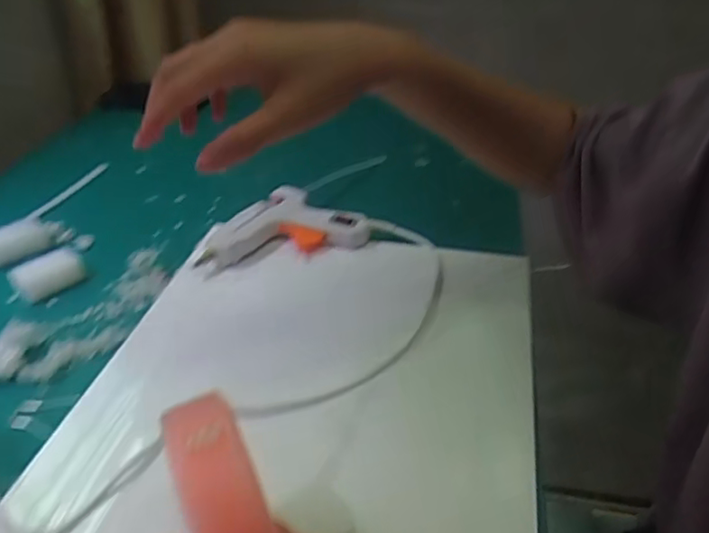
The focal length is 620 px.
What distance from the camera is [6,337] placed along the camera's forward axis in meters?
0.454

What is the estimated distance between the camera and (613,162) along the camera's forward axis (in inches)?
14.83

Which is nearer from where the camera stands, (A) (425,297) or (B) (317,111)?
(B) (317,111)

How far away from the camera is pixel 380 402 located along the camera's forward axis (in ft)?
1.345

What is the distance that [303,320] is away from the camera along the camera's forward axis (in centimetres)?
48.0

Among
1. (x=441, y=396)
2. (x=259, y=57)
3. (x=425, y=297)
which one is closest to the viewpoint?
(x=259, y=57)

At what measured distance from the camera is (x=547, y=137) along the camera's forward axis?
413 millimetres

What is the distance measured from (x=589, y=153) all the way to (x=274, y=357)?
25.5 cm

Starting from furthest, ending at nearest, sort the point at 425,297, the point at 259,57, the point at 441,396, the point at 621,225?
the point at 425,297 → the point at 441,396 → the point at 621,225 → the point at 259,57

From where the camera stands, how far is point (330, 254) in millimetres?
557

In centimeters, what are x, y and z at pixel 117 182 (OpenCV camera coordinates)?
(-26.3, -9.4, 68.4)

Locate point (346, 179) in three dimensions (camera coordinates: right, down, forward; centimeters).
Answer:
(-0.8, -9.5, 67.3)

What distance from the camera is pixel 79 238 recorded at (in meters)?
0.587

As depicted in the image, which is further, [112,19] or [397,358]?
[112,19]

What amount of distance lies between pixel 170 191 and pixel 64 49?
426 millimetres

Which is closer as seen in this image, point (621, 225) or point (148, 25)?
point (621, 225)

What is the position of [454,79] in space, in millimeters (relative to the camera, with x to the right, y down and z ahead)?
(56, -105, 346)

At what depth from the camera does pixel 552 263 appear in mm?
1028

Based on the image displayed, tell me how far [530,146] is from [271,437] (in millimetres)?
252

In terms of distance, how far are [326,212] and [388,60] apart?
0.868ft

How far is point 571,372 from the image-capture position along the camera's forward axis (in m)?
1.340

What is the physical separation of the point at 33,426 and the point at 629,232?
1.298 ft

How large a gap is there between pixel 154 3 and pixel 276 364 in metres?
0.721
